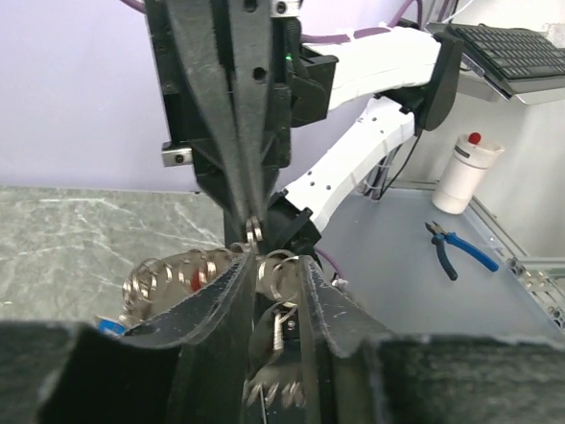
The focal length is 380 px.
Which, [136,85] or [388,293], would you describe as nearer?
[388,293]

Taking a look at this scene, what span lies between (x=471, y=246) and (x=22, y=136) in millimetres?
842

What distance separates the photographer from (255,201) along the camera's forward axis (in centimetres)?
16.7

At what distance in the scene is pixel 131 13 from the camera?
0.576m

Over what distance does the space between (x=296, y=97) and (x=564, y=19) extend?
31.00 inches

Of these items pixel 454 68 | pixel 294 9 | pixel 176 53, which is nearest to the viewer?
pixel 176 53

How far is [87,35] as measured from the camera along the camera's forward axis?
0.585 metres

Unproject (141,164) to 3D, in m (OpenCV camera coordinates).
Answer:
(-0.272, -0.092, 0.732)

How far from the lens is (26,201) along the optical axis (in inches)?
25.02

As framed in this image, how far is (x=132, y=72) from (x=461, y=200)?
0.693 meters

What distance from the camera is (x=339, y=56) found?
0.351 m

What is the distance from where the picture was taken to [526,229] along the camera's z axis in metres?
1.192

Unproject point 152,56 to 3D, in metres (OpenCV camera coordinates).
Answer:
(-0.213, -0.254, 0.618)

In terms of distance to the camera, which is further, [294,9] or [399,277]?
[399,277]

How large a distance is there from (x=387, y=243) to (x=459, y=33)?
1.188 feet

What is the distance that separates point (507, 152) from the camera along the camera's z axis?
984 millimetres

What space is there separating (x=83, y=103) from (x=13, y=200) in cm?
20.1

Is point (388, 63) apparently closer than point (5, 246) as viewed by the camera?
Yes

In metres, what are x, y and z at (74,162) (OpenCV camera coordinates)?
(-0.389, -0.092, 0.707)

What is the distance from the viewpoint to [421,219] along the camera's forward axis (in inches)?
31.04

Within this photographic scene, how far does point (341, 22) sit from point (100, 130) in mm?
469

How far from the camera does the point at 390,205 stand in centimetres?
81.0

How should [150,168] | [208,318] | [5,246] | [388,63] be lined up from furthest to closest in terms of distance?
[150,168]
[5,246]
[388,63]
[208,318]
